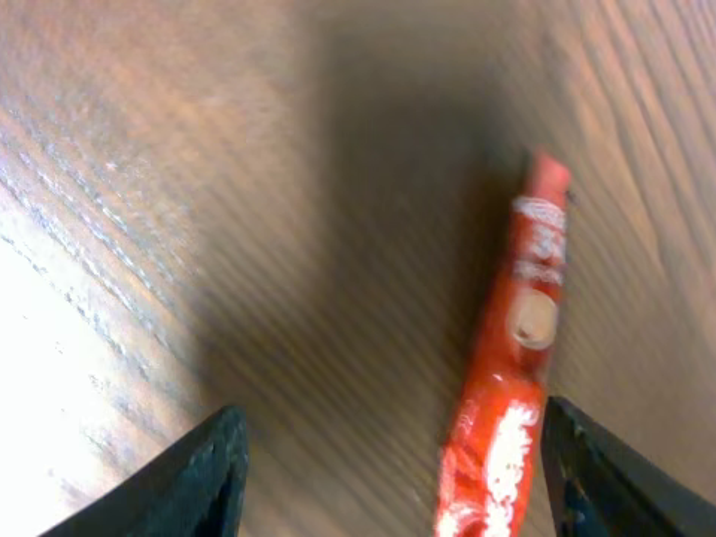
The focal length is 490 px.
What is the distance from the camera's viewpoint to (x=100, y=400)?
118 millimetres

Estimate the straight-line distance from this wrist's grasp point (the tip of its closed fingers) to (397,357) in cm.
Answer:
5.1

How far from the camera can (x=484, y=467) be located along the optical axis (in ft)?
0.46

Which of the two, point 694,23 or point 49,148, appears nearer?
point 49,148

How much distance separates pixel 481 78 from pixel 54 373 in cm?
14.3

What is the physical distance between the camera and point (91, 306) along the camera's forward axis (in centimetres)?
11.7

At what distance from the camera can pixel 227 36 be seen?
0.12 meters

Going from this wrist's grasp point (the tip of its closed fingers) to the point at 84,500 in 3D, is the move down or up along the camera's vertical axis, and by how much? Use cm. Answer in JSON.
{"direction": "down", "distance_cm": 2.0}

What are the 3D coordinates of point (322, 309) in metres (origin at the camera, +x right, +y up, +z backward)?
(-0.010, -0.011, -0.137)

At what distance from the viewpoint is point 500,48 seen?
0.15m

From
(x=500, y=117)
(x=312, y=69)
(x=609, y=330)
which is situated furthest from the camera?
(x=609, y=330)

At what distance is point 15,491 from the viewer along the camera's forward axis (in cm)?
11.3

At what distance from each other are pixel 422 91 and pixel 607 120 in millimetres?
77

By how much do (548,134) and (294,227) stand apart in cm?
9.4

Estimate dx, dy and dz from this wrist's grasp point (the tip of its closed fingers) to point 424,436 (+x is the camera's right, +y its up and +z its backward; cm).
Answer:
(1.6, -1.8, -5.4)

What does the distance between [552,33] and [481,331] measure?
105 millimetres

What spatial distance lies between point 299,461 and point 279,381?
0.02 meters

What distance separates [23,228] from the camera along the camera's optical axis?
11.2cm

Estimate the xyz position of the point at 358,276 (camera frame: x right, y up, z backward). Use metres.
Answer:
(0.000, -0.002, -0.140)

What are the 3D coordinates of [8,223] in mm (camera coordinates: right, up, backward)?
(-77, 10, -111)

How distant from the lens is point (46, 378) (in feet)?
0.37

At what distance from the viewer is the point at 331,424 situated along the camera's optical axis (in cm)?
13.9

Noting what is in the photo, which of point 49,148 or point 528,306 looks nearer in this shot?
point 49,148

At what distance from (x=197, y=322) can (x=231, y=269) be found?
1.6 centimetres

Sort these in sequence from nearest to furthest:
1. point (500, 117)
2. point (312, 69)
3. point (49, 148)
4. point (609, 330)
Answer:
1. point (49, 148)
2. point (312, 69)
3. point (500, 117)
4. point (609, 330)

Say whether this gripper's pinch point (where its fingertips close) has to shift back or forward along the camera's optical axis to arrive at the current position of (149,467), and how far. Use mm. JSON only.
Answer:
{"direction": "back", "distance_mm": 22}
